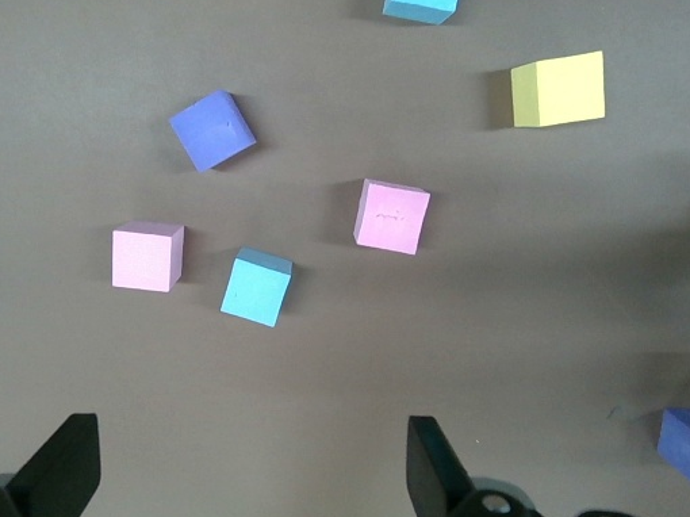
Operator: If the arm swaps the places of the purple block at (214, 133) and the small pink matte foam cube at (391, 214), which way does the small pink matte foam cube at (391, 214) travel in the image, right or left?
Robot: left
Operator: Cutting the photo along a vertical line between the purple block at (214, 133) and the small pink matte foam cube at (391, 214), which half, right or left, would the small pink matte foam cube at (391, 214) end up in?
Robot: right
